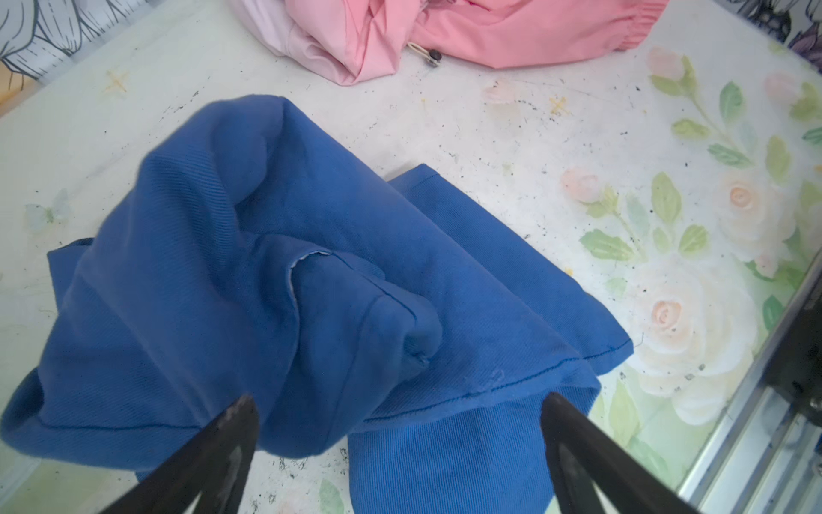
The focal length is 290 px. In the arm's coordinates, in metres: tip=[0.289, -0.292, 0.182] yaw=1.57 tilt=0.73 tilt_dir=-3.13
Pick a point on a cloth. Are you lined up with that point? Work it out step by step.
Cloth: pixel (346, 38)
Spot straight below the gripper: (400, 383)
Error right in the image ≈ -0.050 m
Error up in the image ≈ 0.285 m
Image right, in the arm's axes = (cos(yaw), sin(yaw)) = (cos(1.57), sin(1.57)) = (0.001, 1.000)
Image up, in the arm's axes = (-sin(yaw), cos(yaw)) = (-1.000, 0.001)
Move = error right · image right + error up · image up = -0.050 · (0.001, 1.000) + 0.285 · (-1.000, 0.001) = (-0.285, -0.050) m
Target = tip + move = (0.289, -0.292) + (-0.285, -0.050) = (0.004, -0.342) m
Length of the move = √((-0.285)² + (-0.050)²) = 0.289 m
Lined up (within 0.02 m)? 0.289 ≥ 0.02, so no
